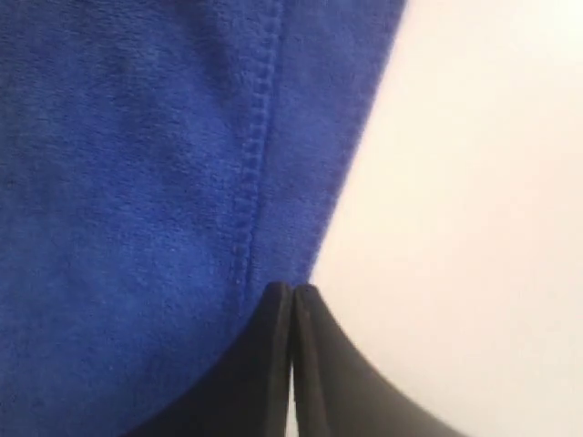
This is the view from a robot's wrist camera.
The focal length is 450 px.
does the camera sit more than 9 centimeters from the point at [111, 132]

Yes.

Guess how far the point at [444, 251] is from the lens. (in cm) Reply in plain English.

The depth of the point at [444, 251] is 14.4 centimeters.

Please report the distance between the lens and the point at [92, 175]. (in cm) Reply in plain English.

Relative to the camera, the point at [92, 175] sits at a depth of 14.6 centimeters.

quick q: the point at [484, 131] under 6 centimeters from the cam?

No.

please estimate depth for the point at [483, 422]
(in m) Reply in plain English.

Looking through the camera, the point at [483, 422] is about 0.146 meters away.

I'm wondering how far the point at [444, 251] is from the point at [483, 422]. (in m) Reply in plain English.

The direct distance between the point at [483, 422] and the point at [444, 251] works out to 0.057 meters.

